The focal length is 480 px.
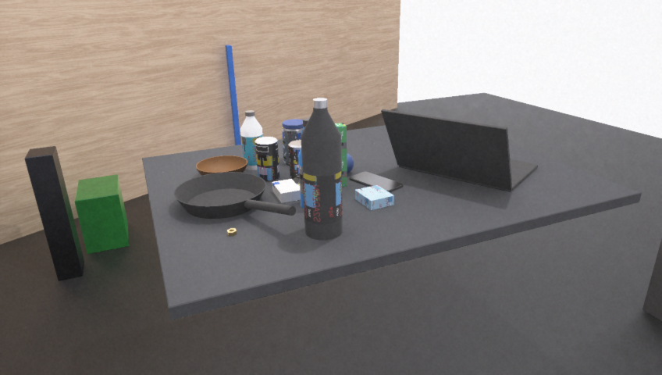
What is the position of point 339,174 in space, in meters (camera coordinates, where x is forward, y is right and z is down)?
(1.047, 0.018, -0.028)

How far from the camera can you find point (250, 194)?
1327mm

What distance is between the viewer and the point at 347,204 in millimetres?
1265

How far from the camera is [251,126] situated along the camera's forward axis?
1481mm

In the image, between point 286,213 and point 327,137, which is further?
point 286,213

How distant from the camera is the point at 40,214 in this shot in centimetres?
246.5

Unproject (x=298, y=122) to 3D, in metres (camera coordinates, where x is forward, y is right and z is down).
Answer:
(1.526, -0.103, -0.208)

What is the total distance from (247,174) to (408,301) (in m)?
1.34

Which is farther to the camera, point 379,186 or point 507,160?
point 379,186

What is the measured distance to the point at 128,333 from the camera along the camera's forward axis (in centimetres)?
220.5

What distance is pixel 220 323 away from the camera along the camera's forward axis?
2254mm

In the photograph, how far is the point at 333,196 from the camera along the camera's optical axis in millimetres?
1052

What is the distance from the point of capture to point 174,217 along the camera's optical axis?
3.974 ft

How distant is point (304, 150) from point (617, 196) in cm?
86.6

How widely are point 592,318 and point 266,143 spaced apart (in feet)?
5.92

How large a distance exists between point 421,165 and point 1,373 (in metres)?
1.92

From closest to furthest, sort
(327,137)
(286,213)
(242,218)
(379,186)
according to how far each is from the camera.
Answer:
1. (327,137)
2. (286,213)
3. (242,218)
4. (379,186)

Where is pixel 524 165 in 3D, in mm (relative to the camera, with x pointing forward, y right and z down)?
(1481, 597, -69)

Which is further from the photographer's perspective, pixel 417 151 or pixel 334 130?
pixel 417 151

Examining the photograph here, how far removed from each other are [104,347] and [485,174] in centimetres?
179.4

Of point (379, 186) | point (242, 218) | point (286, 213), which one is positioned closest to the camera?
point (286, 213)

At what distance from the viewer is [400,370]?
195.3 centimetres

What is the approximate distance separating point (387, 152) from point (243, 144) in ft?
1.62
